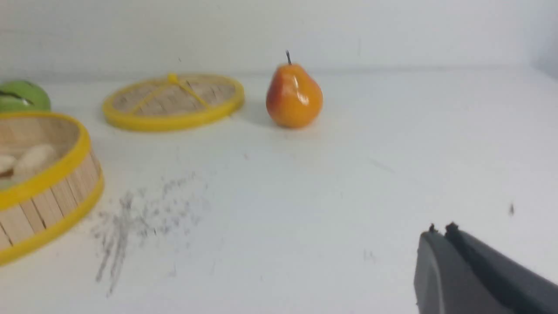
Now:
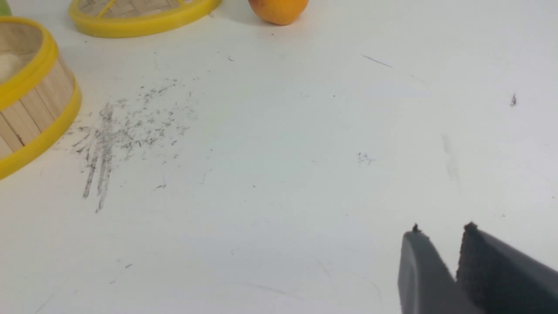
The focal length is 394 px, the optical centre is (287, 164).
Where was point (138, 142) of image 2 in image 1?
[154, 229]
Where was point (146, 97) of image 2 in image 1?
[165, 187]
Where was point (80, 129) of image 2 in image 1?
[100, 215]
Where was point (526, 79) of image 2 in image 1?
[522, 189]
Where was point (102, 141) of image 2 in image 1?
[119, 227]
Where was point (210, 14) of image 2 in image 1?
[230, 115]
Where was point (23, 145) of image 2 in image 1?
[45, 228]
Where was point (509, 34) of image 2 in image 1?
[504, 146]
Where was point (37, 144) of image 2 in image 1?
[58, 227]
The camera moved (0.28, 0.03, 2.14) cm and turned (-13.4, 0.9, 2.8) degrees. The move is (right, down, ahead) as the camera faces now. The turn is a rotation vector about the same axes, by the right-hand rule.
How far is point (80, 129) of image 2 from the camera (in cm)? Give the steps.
Match in image 1: (100, 215)
Lens distortion: small
With the camera's turn undone = (100, 215) rotated by (13.4, -0.9, -2.8) degrees = (94, 132)
Parallax in x = 94 - 80 = 14 px
Pixels from centre = 94 - 287 = -193 px
Depth = (focal length * move right - pixels from centre * move ahead) / parallax = (394 * 0.28 - (-193) * 2.14) / 14 = (110.32 - (-413.02)) / 14 = 523.34 / 14 = 37.4 cm
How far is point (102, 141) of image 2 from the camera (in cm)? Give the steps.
Match in image 1: (119, 227)
Lens distortion: small
With the camera's turn undone = (119, 227) rotated by (13.4, -0.9, -2.8) degrees = (115, 143)
Parallax in x = 115 - 102 = 13 px
Pixels from centre = 115 - 287 = -172 px
Depth = (focal length * move right - pixels from centre * move ahead) / parallax = (394 * 0.28 - (-172) * 2.14) / 13 = (110.32 - (-368.08)) / 13 = 478.4 / 13 = 36.8 cm
